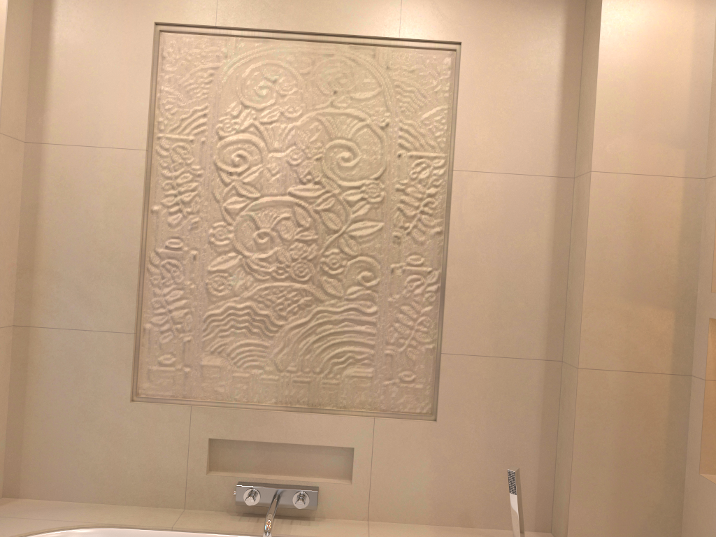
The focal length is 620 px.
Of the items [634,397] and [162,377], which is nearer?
[634,397]

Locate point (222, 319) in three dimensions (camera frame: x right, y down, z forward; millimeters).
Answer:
(-476, 178, 2182)

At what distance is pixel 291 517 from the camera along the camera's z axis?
7.06 feet

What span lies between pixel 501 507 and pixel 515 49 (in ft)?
5.23

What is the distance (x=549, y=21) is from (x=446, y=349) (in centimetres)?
120

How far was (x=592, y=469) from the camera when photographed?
2.01 metres

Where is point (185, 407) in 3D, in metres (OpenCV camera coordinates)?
(-0.60, 0.49, 2.16)

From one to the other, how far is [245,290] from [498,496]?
1141 mm

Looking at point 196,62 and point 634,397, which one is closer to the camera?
point 634,397

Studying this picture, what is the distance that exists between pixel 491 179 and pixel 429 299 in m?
0.47

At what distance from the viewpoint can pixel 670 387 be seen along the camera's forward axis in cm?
201

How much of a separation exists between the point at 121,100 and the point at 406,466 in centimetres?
162

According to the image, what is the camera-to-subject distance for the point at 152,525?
201cm

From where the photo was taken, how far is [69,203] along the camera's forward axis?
2.16m

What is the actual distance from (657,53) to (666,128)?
0.24 m

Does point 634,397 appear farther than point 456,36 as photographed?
No

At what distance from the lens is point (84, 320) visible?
216 cm

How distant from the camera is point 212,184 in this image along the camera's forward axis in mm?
2183

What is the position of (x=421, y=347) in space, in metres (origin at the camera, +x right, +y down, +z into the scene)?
(0.23, 0.28, 2.19)

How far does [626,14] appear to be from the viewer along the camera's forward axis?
79.0 inches

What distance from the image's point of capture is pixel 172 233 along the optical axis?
2186 mm
